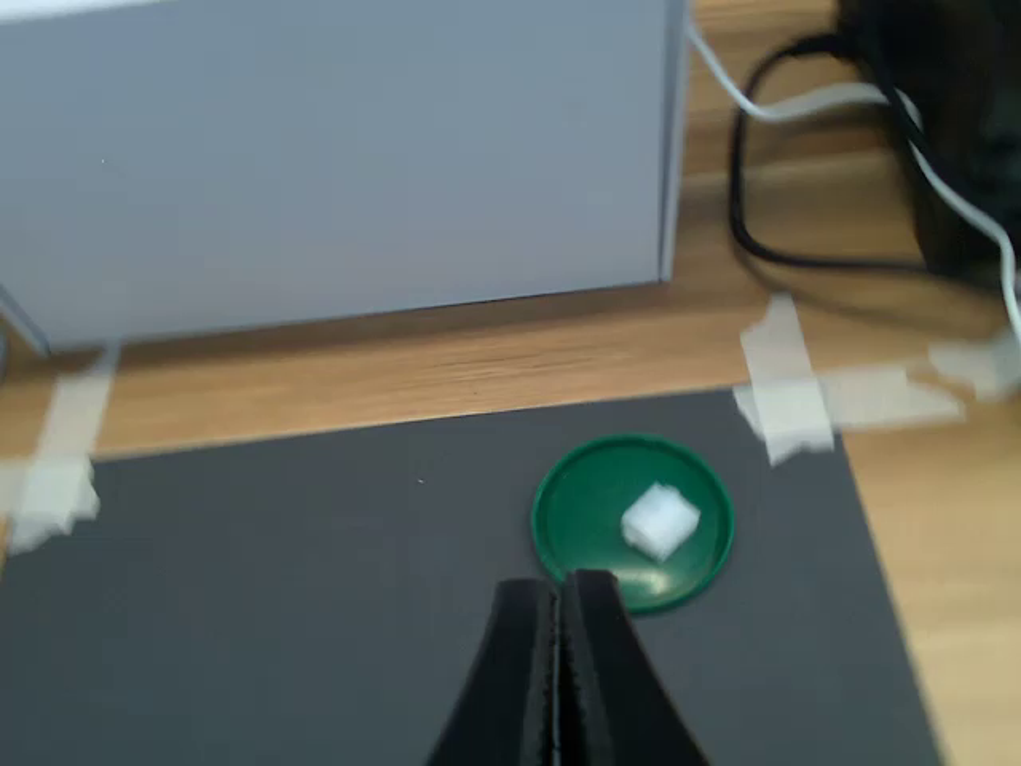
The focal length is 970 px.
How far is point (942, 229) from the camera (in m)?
0.482
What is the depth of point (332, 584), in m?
0.427
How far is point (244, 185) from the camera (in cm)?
42.2
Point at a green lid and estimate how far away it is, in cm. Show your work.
Pixel: (594, 485)
Endpoints: (544, 481), (724, 558)
Size in the image = sqrt((724 - 544)^2 + (558 - 481)^2) = 196 px
Actual size ≈ 8.5 cm
Depth = focal length * actual size / size in the image = 970 * 8.5 / 196 = 42.1 cm
